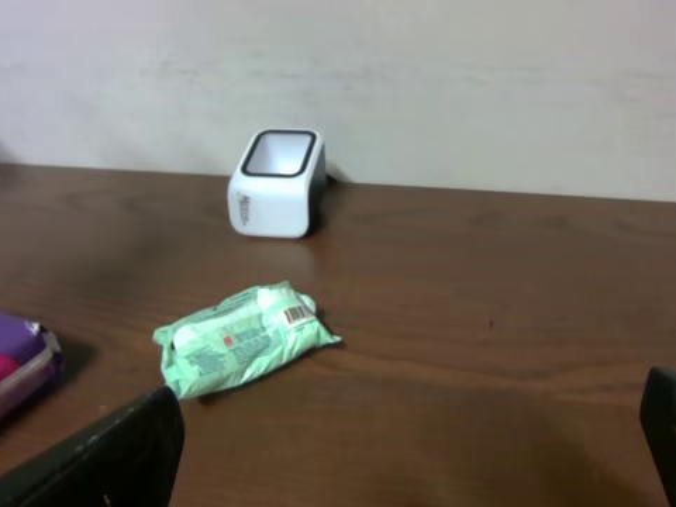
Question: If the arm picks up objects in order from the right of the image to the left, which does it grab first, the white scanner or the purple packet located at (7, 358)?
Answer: The white scanner

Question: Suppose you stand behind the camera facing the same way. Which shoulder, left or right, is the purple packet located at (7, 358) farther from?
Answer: Right

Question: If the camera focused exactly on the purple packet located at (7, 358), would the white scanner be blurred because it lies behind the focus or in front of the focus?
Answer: Behind the focus

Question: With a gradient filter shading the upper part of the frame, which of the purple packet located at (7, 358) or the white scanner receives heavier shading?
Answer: The white scanner

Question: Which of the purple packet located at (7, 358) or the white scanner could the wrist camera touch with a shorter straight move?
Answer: The purple packet

